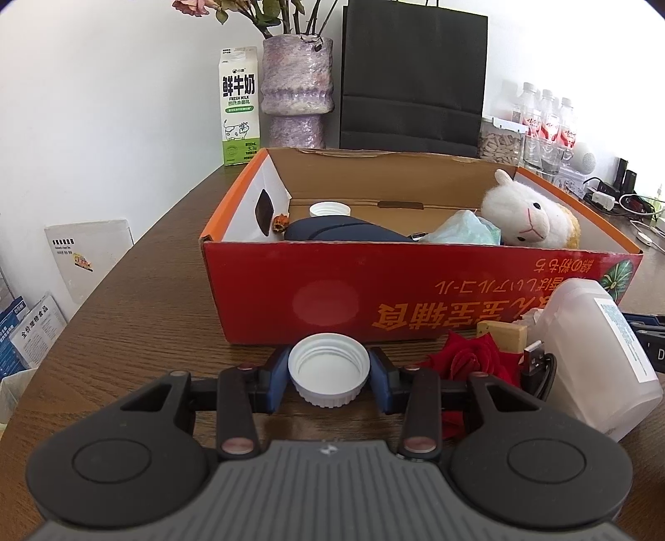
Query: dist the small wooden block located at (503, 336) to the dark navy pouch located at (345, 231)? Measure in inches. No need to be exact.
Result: 5 inches
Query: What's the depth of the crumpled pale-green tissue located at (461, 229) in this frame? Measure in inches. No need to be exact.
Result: 8 inches
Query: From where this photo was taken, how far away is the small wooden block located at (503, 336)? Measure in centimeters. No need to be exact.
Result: 15 centimeters
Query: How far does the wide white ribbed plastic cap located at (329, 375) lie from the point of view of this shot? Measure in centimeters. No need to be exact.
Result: 14 centimeters
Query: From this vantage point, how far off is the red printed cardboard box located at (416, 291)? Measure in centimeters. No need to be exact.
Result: 16 centimeters
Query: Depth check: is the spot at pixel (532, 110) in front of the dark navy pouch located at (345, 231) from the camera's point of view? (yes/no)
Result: no
